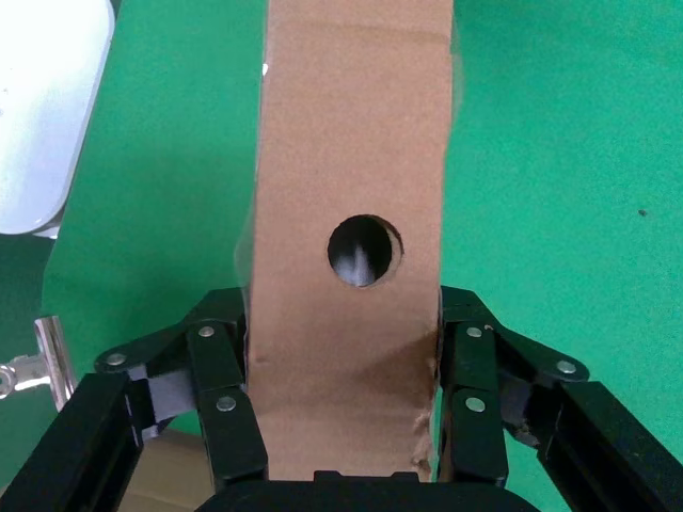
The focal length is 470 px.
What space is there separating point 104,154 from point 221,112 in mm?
105

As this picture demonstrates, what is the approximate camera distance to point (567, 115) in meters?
0.384

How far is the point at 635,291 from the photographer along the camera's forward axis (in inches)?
15.20

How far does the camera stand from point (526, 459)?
1.260 feet

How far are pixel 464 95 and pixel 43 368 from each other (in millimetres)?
401

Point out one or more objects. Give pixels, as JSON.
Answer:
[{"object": "box", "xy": [346, 160]}]

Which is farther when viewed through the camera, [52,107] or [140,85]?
[52,107]

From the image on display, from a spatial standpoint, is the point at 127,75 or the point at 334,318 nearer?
the point at 334,318

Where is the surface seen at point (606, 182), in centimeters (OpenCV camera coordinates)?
(21.3, -5.9, 38.6)

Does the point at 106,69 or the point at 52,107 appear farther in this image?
the point at 52,107

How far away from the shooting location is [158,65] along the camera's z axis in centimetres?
37.7

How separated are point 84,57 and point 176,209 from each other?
1.666ft

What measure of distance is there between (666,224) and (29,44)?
878mm

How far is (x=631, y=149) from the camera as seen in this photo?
0.386 metres

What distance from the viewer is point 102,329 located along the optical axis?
0.377 meters

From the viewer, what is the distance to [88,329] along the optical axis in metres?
0.376

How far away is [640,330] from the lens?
15.19 inches

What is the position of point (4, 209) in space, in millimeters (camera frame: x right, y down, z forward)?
(-536, -74, 707)
